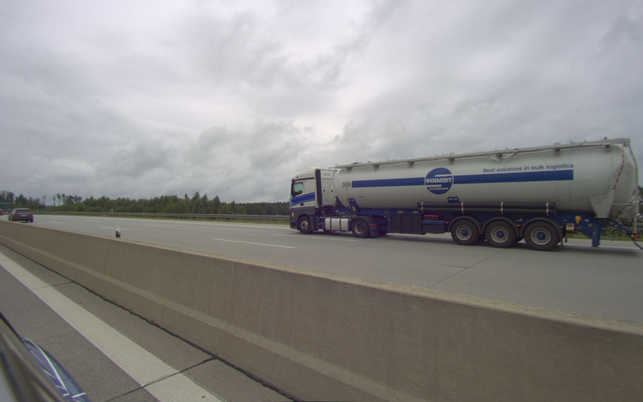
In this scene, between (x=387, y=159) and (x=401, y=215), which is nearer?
(x=401, y=215)

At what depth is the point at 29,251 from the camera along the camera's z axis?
9604 mm

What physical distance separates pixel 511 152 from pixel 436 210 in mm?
3687

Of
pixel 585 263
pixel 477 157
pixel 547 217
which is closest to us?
pixel 585 263

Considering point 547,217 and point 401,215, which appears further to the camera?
point 401,215

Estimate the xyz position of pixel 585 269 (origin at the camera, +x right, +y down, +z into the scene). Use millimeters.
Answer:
(6748, 1705, 8371)

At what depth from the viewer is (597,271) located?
8.21 m

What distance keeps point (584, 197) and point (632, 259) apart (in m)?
2.26

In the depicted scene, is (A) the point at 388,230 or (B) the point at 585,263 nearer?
(B) the point at 585,263

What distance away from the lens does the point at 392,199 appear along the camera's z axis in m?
15.8

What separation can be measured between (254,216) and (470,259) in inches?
955

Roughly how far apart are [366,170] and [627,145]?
9679 mm

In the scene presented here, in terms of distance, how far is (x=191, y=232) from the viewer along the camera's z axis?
911 inches

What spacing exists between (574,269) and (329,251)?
7.27 metres

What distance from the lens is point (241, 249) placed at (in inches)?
530

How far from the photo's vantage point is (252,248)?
13.9 m

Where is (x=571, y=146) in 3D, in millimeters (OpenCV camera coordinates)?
(8933, -1813, 11715)

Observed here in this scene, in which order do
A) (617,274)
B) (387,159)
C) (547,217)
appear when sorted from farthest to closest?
(387,159)
(547,217)
(617,274)

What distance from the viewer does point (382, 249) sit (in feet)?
42.5

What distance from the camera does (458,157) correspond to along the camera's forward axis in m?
14.1

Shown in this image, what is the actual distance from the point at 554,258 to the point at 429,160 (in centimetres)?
628

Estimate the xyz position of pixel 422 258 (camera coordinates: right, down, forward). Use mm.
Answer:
(3375, 1801, 10639)

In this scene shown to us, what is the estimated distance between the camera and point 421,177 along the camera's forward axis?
14.8 meters
